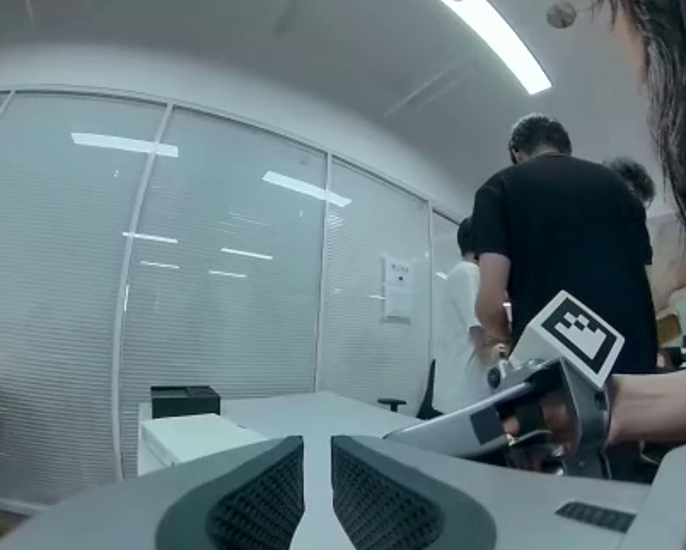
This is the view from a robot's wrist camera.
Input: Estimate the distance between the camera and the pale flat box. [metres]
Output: Its depth is about 0.45 metres.
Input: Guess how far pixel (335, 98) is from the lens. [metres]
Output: It's about 1.87 metres away.
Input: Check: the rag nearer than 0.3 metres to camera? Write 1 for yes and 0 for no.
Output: There isn't a rag in this view.
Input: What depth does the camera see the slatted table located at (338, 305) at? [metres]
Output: The camera can't see the slatted table from here.
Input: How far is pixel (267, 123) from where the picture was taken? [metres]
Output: Roughly 1.47 metres.
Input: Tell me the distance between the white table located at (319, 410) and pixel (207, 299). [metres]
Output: Roughly 0.75 metres.
